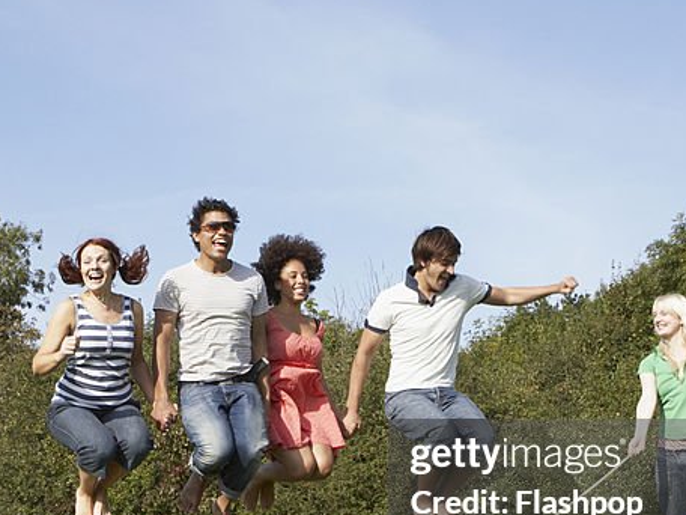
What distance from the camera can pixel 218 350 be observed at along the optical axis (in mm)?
9066

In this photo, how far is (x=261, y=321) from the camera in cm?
937

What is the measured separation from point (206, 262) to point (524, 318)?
3354 centimetres

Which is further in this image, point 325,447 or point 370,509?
point 370,509

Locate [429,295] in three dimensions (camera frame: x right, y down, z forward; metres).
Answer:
(0.64, 0.29, 9.84)

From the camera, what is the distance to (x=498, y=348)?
117 feet

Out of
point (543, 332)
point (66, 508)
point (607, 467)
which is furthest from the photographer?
point (543, 332)

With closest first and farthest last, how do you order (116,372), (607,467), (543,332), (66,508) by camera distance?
(116,372)
(607,467)
(66,508)
(543,332)

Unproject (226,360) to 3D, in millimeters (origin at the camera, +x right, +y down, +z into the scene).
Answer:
(-814, 719, 9075)

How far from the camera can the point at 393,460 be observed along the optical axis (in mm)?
19157

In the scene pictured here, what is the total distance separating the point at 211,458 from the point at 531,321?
32880mm

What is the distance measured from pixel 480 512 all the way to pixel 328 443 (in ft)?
29.6

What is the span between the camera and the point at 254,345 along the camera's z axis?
31.0ft

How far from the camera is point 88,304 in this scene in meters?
8.94

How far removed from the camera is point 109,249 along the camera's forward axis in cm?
905

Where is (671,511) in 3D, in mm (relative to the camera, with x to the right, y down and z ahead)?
(2836, 2200, 11514)

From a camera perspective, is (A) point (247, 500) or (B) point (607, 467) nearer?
(A) point (247, 500)

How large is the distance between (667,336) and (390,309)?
2.80 meters

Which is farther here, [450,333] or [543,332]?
[543,332]

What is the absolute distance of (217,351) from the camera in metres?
9.07

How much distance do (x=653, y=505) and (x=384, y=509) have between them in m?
4.02

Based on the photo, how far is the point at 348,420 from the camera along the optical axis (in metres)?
9.56

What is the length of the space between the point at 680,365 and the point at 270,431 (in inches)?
155
